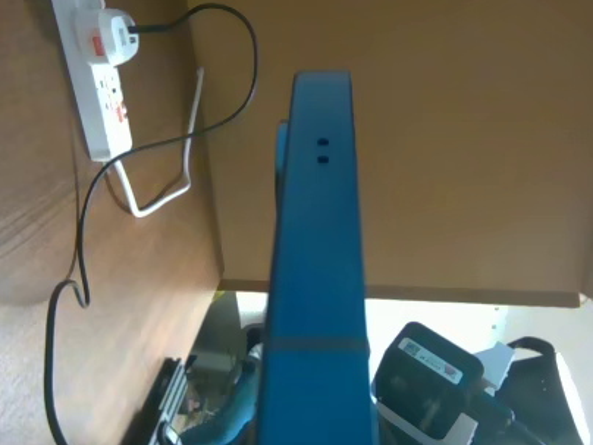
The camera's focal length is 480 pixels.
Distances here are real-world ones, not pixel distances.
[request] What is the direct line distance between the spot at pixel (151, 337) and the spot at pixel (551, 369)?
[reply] 547 mm
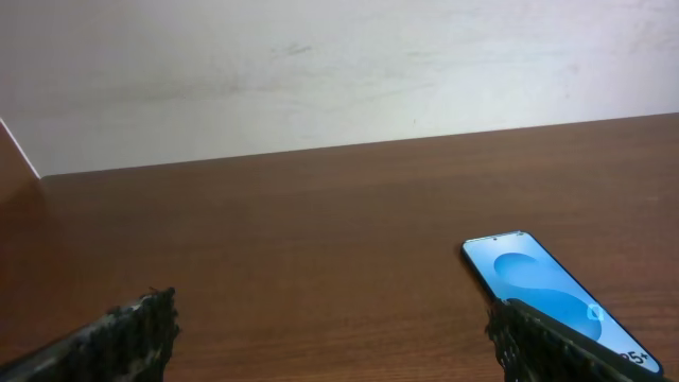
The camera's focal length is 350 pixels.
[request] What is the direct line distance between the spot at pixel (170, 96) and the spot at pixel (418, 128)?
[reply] 433 mm
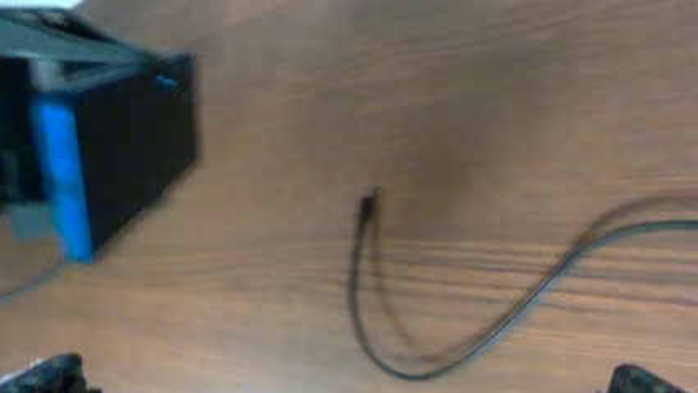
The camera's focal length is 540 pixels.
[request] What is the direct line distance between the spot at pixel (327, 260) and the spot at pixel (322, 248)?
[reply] 11 mm
